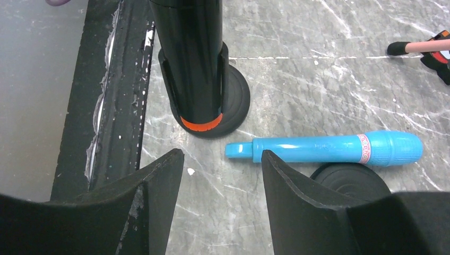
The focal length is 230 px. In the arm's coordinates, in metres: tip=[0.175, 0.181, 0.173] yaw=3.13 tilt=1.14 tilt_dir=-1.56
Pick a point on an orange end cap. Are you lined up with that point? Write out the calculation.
Orange end cap: pixel (200, 127)
Where the gripper would land if lowered vertically: (231, 173)
Gap right in the picture ~ -0.017 m
Gap up in the picture ~ 0.025 m
Picture right, in the arm's axes = (cos(yaw), sin(yaw)) = (cos(3.13), sin(3.13)) = (-1.000, 0.012)
Picture up, in the arm's axes = (-sin(yaw), cos(yaw)) = (-0.012, -1.000)
Move = gap right * picture right + gap up * picture up = -0.017 * (-1.000, 0.012) + 0.025 * (-0.012, -1.000) = (0.017, -0.025) m
New position = tip + move = (0.175, 0.181) + (0.017, -0.025) = (0.192, 0.156) m
Distance to move = sqrt(0.017**2 + (-0.025)**2) = 0.030 m
Lined up (within 0.02 m)? 0.030 >= 0.02, so no
